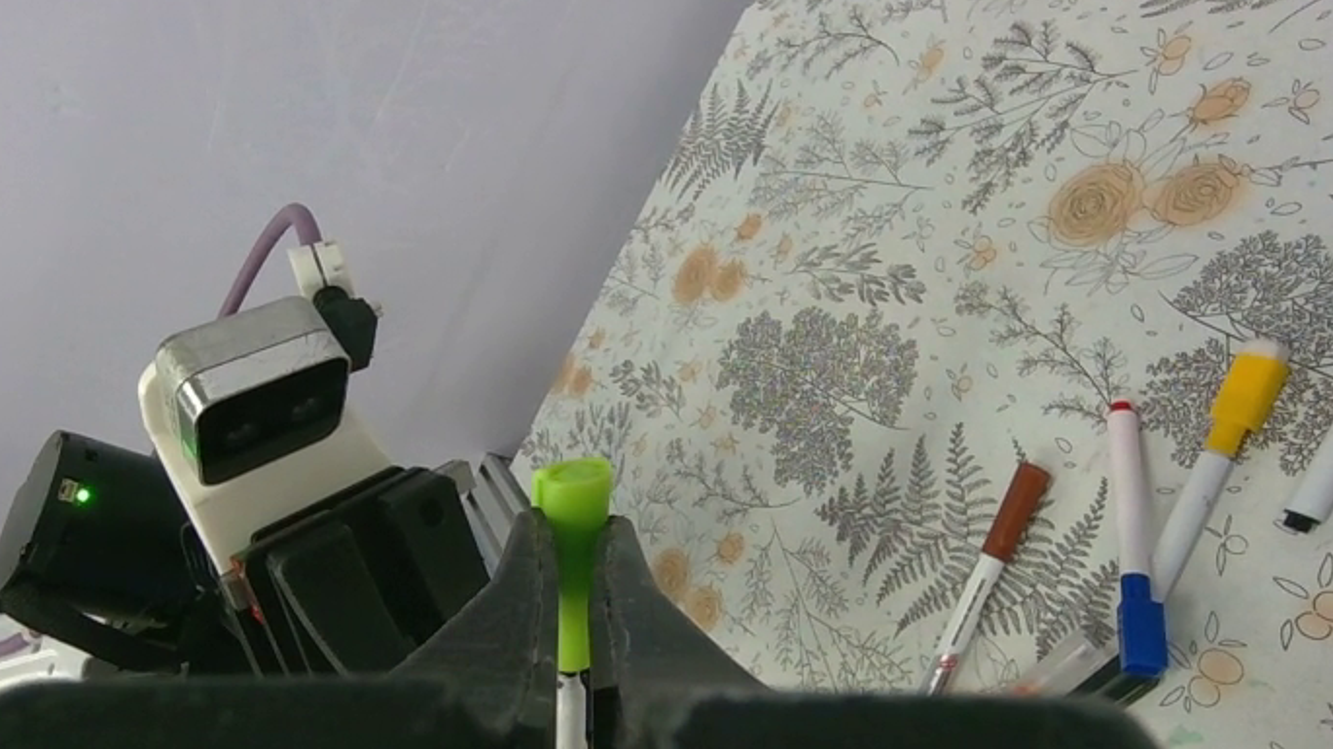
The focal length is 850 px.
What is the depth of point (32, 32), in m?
0.542
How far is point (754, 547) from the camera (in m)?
0.472
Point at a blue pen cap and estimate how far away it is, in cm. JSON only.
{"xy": [1143, 631], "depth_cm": 28.0}
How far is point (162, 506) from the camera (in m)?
0.285
